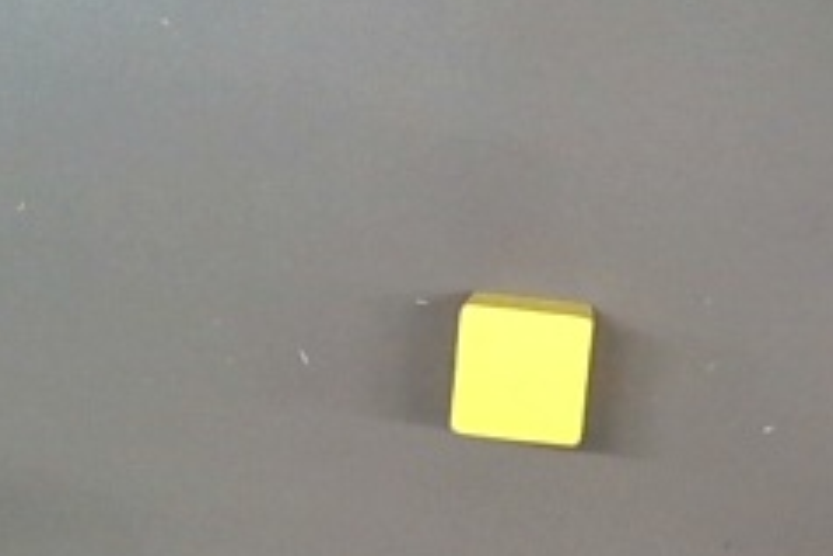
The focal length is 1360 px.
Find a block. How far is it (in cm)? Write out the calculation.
Position in the image: (523, 368)
Opposite edges: (516, 442), (529, 299)
Span in pixels = sqrt((529 - 516)^2 + (442 - 299)^2) = 144 px
Physical span ≈ 5.4 cm
Distance from the camera = focal length * physical span / span in pixels = 1360 * 5.4 / 144 = 51.0 cm
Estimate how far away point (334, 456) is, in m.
0.568
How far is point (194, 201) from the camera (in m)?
0.550
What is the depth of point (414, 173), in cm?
54.7
